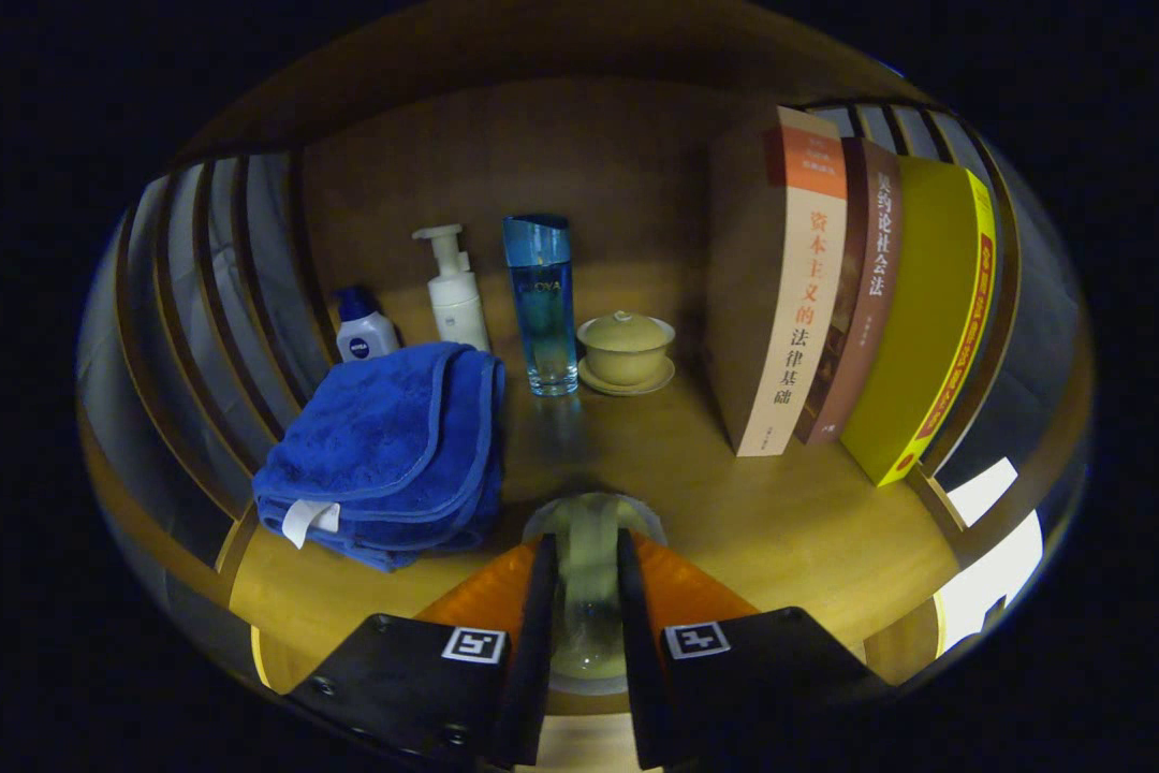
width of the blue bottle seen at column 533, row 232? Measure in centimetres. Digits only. 4.9
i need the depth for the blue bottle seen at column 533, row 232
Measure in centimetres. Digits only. 23.9
